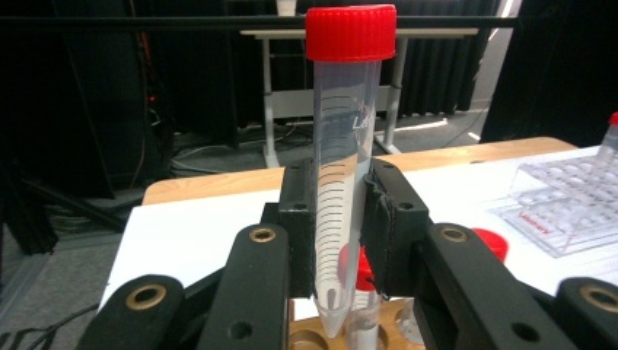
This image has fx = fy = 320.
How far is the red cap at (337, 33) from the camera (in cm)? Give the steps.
True span ≈ 1.8 cm
Edges: (306, 33), (394, 33)
Apparent span = 394 − 306 = 88 px
Distance = focal length × true span / apparent span = 320 × 1.8 / 88 = 6.5 cm
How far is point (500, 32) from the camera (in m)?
2.418
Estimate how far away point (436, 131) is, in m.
2.287
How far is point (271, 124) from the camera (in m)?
1.745
